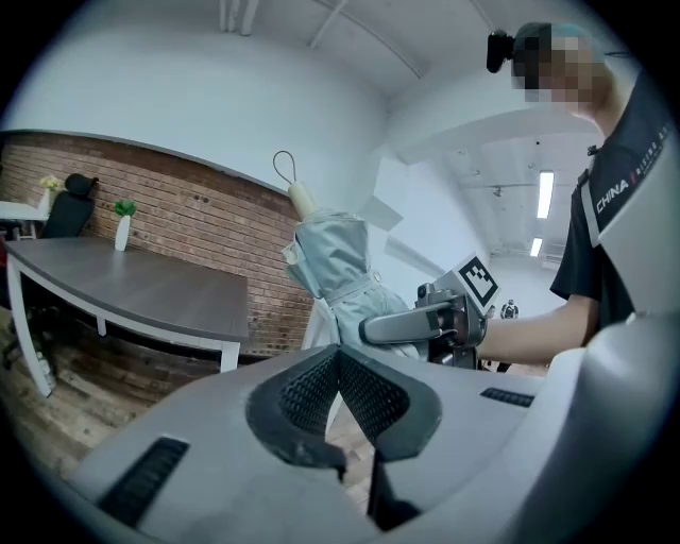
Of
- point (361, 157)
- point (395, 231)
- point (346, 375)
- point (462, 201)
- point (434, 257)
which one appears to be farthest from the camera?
point (462, 201)

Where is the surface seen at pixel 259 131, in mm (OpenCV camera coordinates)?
(-577, -993, 865)

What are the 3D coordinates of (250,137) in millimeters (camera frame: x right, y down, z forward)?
(-628, -922, 843)

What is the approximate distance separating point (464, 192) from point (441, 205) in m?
1.064

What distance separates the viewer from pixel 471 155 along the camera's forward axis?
1.668 metres

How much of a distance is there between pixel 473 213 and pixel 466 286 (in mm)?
4153

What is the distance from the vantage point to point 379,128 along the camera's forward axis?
138.3cm

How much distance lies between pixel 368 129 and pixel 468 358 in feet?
6.350

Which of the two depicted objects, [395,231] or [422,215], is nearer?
[395,231]

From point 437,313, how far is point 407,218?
181.4 cm

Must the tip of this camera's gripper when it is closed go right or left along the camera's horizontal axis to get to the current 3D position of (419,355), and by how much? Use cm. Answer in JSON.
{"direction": "right", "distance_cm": 7.6}

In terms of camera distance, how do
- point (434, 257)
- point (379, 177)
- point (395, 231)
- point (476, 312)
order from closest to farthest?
point (476, 312) < point (379, 177) < point (395, 231) < point (434, 257)

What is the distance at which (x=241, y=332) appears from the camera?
0.434 meters

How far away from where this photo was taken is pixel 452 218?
2.357m

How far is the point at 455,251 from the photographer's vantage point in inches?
100.09

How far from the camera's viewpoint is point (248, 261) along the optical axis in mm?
1107

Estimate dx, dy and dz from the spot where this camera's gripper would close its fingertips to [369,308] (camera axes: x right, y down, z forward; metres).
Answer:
(0.022, -0.013, 0.053)

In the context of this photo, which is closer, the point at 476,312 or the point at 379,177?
the point at 476,312

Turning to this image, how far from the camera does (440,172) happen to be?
204.9 cm

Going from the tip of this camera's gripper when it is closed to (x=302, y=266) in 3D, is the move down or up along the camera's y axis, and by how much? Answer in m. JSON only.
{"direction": "up", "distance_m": 0.057}

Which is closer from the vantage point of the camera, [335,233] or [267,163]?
[335,233]

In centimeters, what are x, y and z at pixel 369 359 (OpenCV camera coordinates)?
(1.6, 5.2, 8.4)

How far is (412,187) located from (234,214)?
1890mm

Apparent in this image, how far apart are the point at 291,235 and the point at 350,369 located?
127.6 centimetres

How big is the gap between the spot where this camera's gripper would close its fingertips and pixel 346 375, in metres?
0.024

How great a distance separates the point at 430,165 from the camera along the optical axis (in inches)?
74.69

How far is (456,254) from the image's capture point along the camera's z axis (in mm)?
2581
